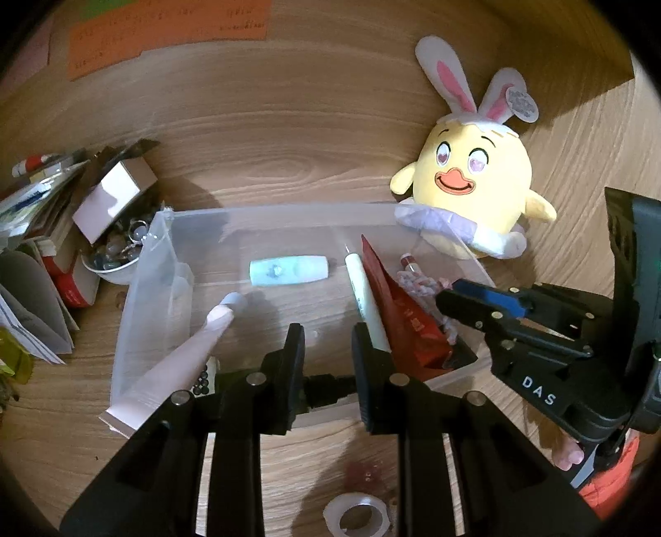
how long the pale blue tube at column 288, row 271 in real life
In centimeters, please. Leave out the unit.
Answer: 7.4
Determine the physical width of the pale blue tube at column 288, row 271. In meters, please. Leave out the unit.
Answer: 0.025
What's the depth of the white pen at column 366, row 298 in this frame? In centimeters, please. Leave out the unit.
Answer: 21.4
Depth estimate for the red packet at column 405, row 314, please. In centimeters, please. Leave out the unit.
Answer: 16.9
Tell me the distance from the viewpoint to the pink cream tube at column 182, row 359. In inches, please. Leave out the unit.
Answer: 4.4
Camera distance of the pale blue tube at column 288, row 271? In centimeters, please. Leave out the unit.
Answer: 22.6
